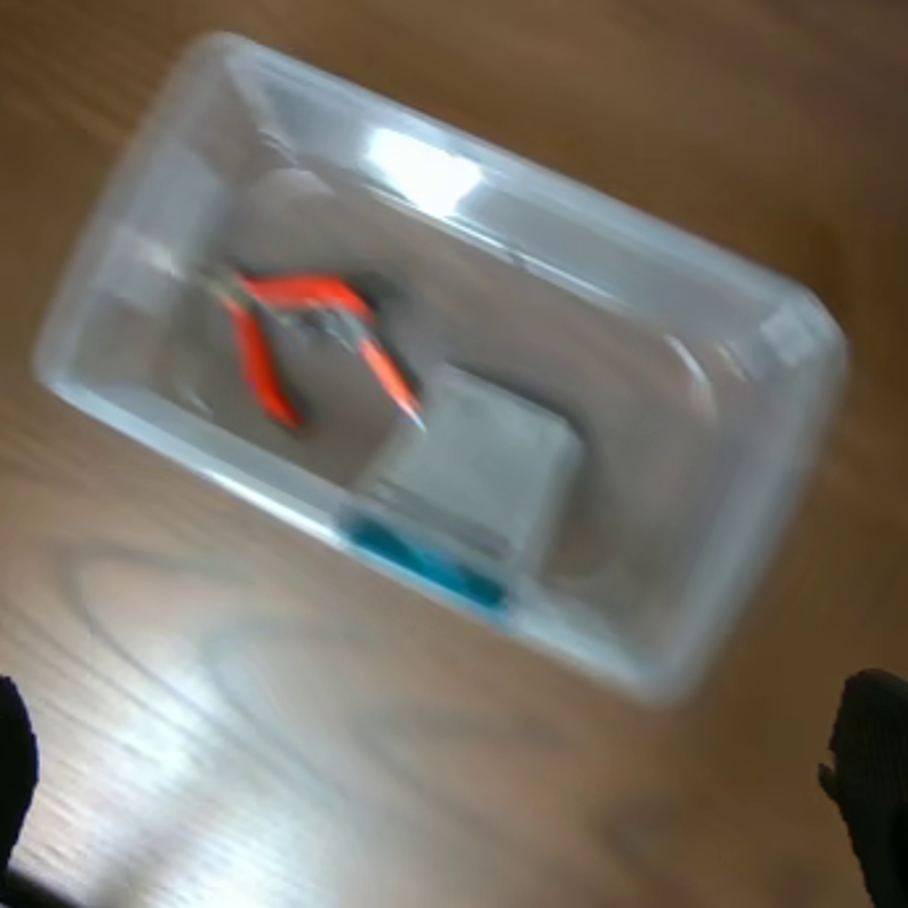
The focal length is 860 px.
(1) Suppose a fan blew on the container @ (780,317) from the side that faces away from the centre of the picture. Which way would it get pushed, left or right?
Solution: left
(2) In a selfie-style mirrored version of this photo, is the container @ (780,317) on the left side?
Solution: yes
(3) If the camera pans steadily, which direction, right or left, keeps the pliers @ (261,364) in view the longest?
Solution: left
